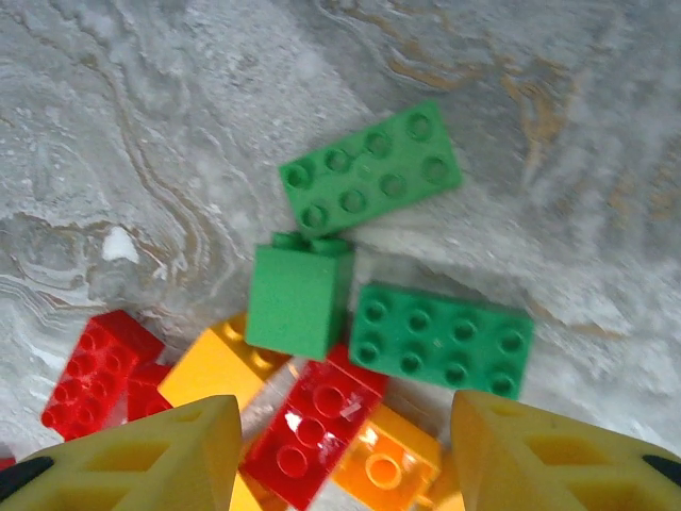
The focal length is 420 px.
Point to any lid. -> I can't see the lid here.
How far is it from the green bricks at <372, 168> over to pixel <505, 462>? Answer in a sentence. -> They're about 10.9 cm apart.
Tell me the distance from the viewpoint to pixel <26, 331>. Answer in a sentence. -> I'd estimate 22.8 cm.
